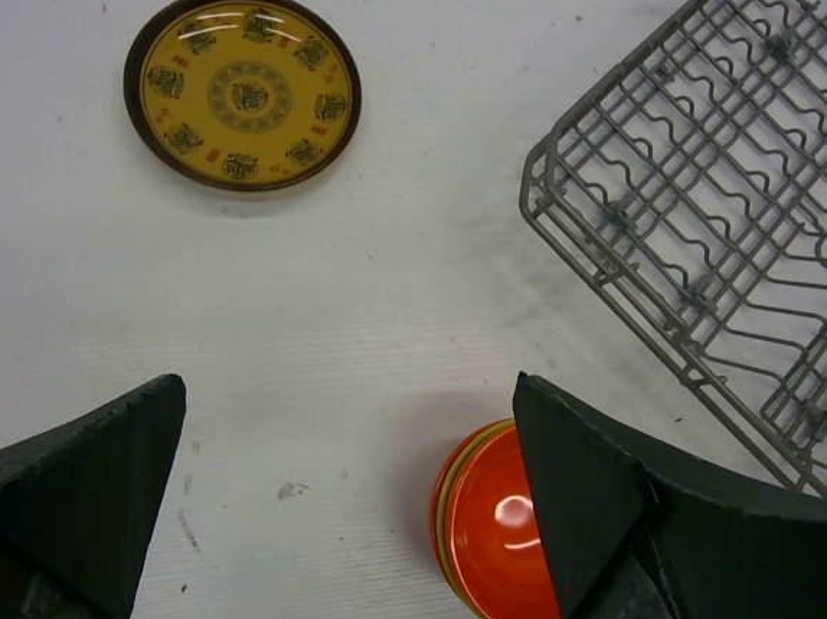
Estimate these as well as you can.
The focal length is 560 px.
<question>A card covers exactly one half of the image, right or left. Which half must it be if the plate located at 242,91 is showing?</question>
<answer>right</answer>
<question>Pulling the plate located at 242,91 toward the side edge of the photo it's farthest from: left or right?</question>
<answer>right</answer>
